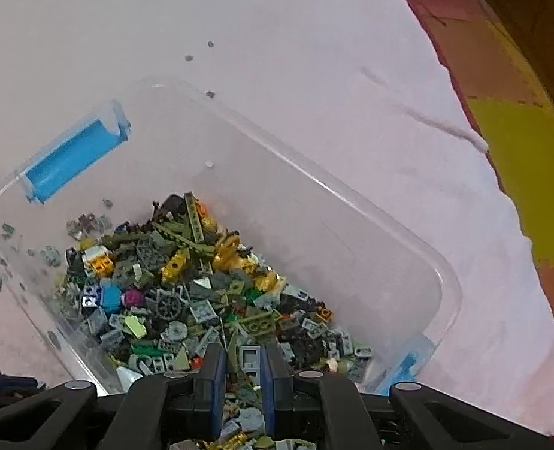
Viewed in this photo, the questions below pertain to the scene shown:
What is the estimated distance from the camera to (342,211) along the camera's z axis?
0.284 metres

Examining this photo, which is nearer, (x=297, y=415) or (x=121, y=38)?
(x=297, y=415)

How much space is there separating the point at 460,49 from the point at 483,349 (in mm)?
1377

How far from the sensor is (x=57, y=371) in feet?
1.064

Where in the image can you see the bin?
(358, 203)

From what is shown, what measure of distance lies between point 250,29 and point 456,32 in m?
1.211

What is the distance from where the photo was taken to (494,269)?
40.5 centimetres

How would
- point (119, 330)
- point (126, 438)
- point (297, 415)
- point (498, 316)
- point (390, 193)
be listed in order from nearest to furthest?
point (126, 438) → point (297, 415) → point (119, 330) → point (498, 316) → point (390, 193)

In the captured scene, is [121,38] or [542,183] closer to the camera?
[121,38]

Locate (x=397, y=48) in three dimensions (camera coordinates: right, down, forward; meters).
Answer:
(0.179, -0.259, 0.603)

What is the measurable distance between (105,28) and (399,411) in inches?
28.44

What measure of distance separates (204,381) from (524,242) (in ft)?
1.425

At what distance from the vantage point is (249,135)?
303 mm

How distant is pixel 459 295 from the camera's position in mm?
241

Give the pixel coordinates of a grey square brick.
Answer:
[250,359]

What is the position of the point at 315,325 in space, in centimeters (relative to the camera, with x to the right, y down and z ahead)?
(3.2, 7.9, 34.8)

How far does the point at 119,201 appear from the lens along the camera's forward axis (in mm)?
426

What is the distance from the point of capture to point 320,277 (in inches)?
14.66

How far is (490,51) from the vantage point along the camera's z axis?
143.0 cm
